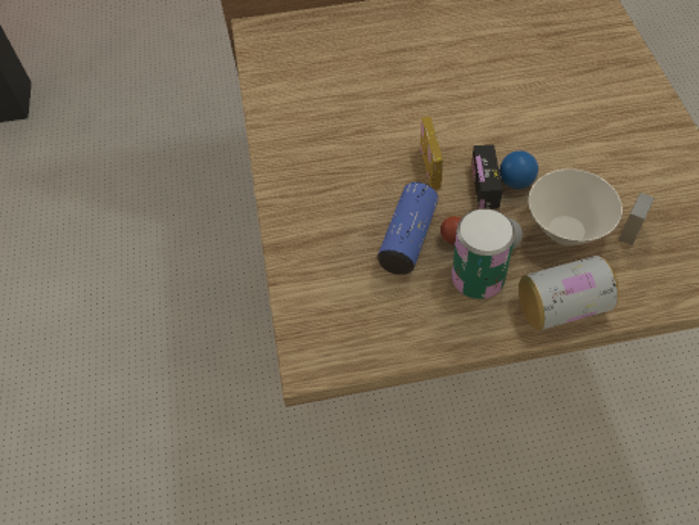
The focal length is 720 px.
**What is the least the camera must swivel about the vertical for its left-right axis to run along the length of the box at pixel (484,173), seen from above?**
roughly 88°

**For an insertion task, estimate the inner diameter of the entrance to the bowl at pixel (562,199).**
roughly 12 centimeters

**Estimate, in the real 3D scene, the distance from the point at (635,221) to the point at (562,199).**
roughly 11 centimeters

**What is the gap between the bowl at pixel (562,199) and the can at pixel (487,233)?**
roughly 6 centimeters

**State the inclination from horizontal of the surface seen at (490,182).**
roughly 2°

